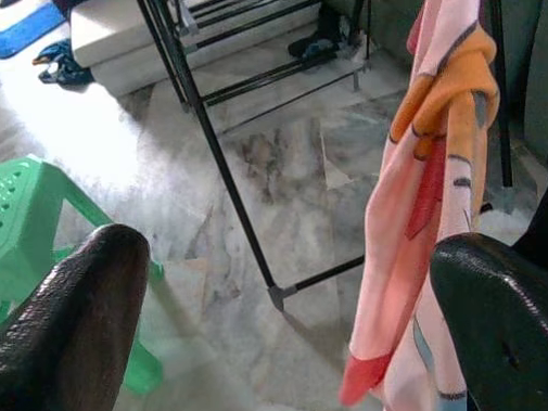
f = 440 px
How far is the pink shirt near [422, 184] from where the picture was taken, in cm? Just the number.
22.0

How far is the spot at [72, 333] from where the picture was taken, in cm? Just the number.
6.1

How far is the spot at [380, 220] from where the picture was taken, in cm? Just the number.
24.4

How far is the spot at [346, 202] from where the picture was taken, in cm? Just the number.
100.4

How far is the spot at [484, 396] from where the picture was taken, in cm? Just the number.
8.0

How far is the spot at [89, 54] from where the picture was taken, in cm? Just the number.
133.9

